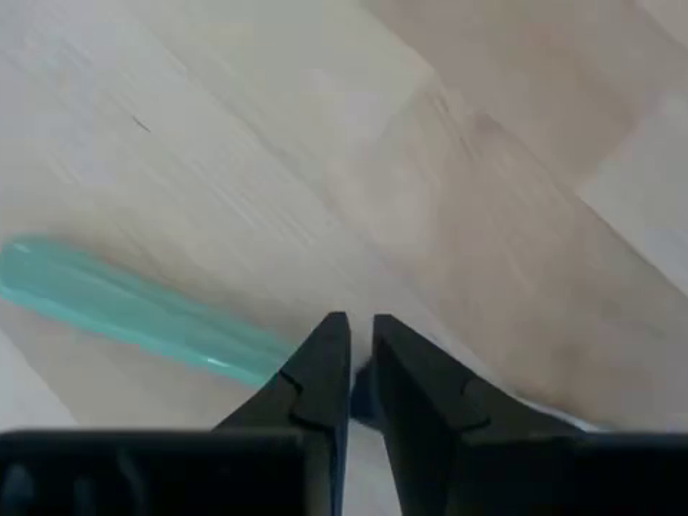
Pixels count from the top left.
Estimate the real-world distance between the point at [25, 263] and the slim green spatula at [129, 310].
1: 4 centimetres
2: 7 centimetres
3: 13 centimetres
1
Estimate the real-world distance between the point at [383, 449] and the point at [419, 366].
1: 38 centimetres
2: 20 centimetres
3: 5 centimetres
4: 10 centimetres
3
Estimate the real-world distance between the point at [670, 197] and the point at [506, 135]. A rough figure will do.
4 centimetres.
Estimate the real-world distance between the point at [586, 426] and the point at [622, 102].
1: 8 centimetres
2: 12 centimetres
3: 17 centimetres
1
Tell me how far into the scene the slim green spatula at [129, 310] sits, measured from the camera.
1: 13 centimetres
2: 7 centimetres
1
